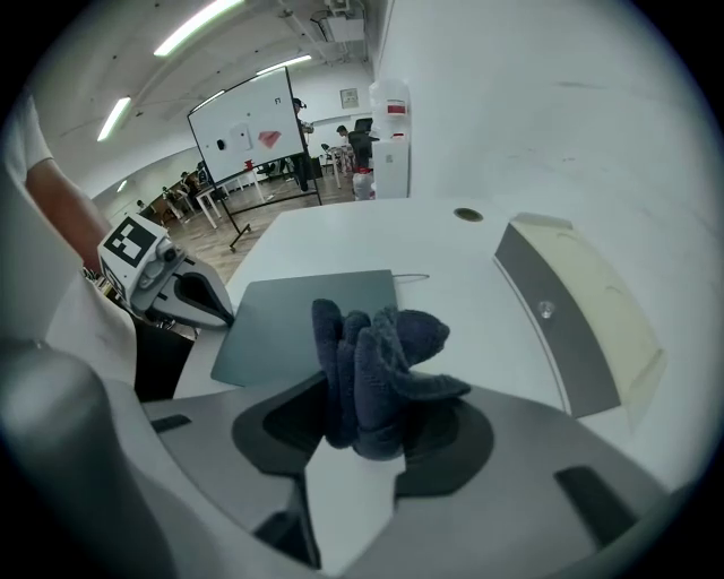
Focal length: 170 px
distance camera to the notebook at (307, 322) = 7.4 inches
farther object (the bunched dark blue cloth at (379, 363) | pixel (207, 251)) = pixel (207, 251)
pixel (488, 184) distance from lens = 14.8 inches
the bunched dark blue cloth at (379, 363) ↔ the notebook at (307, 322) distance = 5.1 inches
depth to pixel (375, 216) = 14.1 inches
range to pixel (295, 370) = 6.0 inches
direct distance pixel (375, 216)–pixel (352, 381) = 13.5 inches
